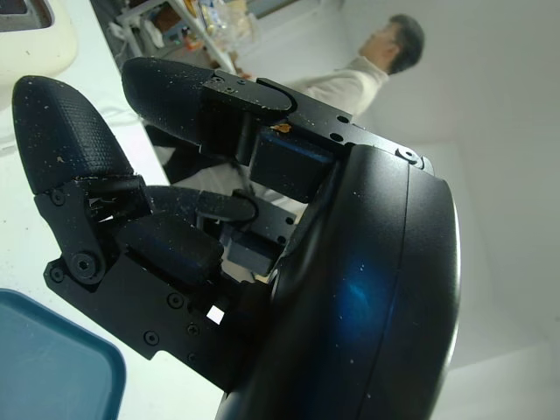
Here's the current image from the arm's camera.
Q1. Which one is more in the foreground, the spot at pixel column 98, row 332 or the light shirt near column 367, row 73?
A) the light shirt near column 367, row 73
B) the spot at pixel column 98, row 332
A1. B

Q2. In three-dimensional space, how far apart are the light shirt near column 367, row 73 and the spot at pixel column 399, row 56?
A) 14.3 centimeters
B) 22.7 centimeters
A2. A

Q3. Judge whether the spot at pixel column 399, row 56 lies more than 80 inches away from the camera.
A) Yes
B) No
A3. B

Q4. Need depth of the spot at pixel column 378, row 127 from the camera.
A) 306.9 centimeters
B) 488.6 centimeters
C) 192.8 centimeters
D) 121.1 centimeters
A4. A

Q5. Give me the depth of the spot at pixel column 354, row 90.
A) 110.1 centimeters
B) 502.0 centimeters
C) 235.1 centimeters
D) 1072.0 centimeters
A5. A

